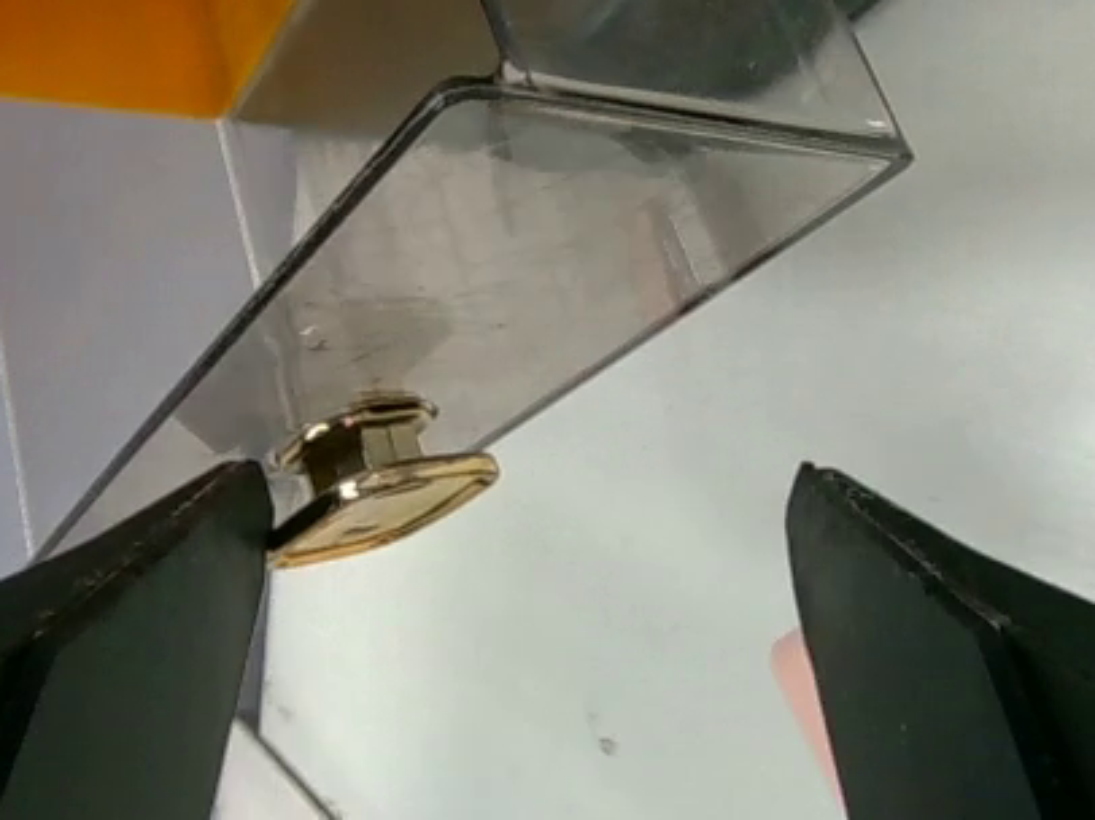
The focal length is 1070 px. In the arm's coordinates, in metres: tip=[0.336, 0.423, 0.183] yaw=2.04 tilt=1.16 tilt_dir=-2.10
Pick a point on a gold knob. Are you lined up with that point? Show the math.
Gold knob: pixel (381, 486)
Spot straight below the gripper: (524, 489)
Gap right in the picture ≈ -0.001 m
Gap up in the picture ≈ 0.002 m
Picture right, in the arm's axes = (cos(yaw), sin(yaw)) = (cos(2.04), sin(2.04)) = (-0.452, 0.892)
Picture up, in the arm's axes = (-sin(yaw), cos(yaw)) = (-0.892, -0.452)
Move = gap right × picture right + gap up × picture up = -0.001 × (-0.452, 0.892) + 0.002 × (-0.892, -0.452) = (-0.001, -0.002) m
New position = tip + move = (0.336, 0.423) + (-0.001, -0.002) = (0.335, 0.421) m
Length of the move = √((-0.001)² + (-0.002)²) = 0.002 m
Lined up (within 0.02 m)? 0.002 < 0.02, so yes
